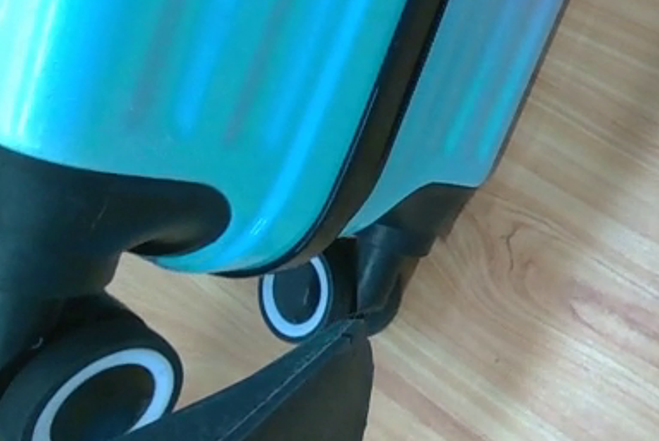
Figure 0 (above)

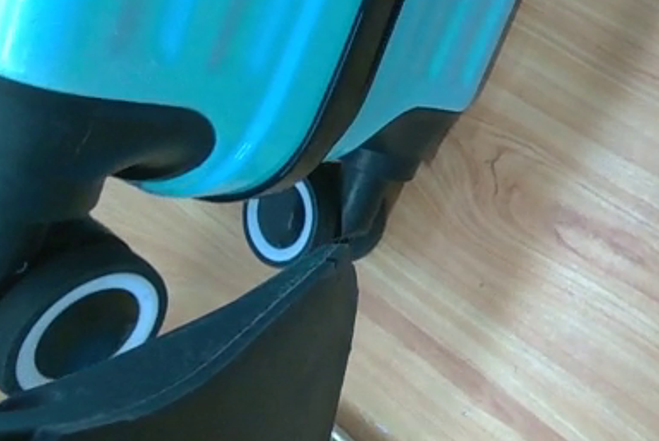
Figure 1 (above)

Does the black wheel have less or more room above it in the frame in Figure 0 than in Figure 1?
more
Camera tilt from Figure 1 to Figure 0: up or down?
up
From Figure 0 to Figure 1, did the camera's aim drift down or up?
down
